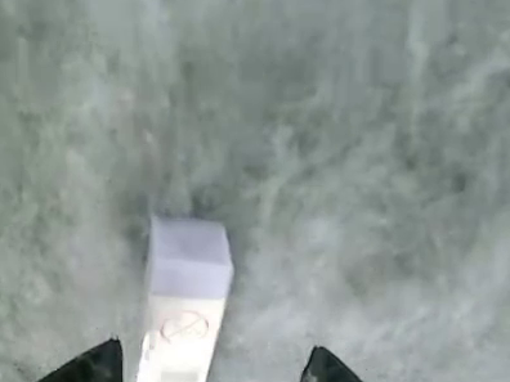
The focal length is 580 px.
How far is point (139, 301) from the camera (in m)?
0.14
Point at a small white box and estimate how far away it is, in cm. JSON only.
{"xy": [179, 345], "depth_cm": 11.8}
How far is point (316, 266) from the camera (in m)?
0.13
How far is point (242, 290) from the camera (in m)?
0.13
